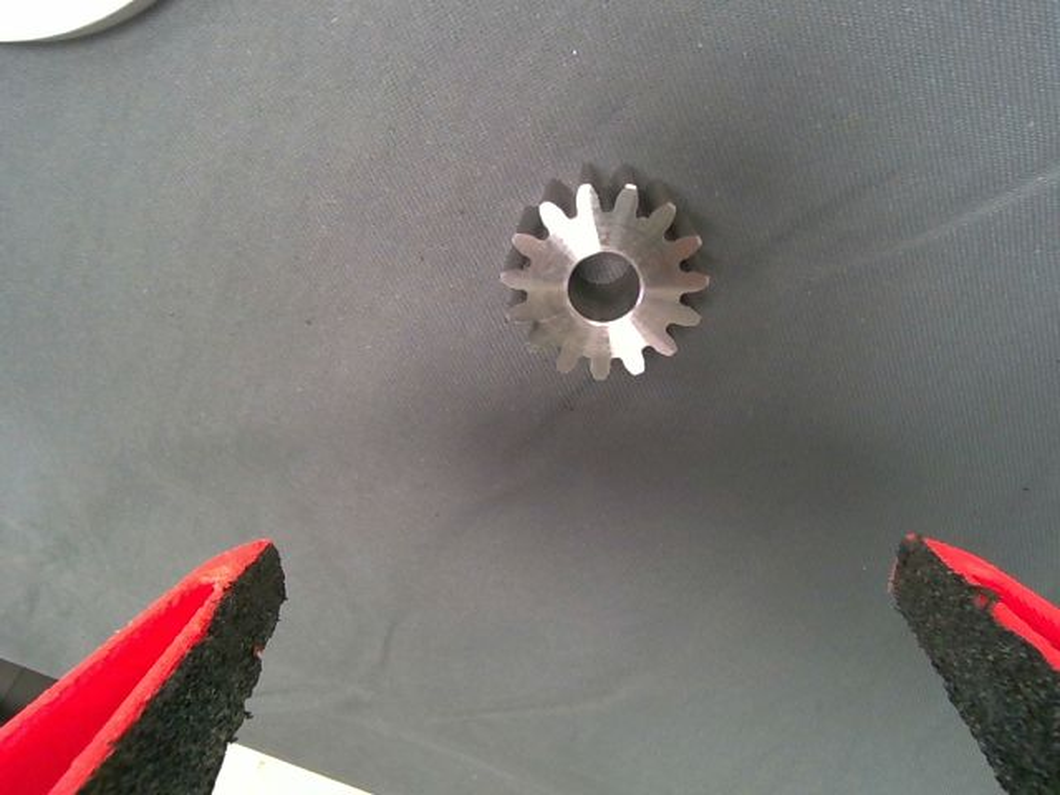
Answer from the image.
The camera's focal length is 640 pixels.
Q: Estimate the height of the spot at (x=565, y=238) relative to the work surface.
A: ~25 mm
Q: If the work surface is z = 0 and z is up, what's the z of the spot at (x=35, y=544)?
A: ~0 mm
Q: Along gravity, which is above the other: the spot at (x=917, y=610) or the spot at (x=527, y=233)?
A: the spot at (x=917, y=610)
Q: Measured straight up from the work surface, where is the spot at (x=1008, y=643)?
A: ~96 mm
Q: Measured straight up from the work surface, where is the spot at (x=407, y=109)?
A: ~0 mm
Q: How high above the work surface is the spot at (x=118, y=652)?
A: ~107 mm
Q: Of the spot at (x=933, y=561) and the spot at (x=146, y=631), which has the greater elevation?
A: the spot at (x=146, y=631)
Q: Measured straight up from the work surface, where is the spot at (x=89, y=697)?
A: ~113 mm
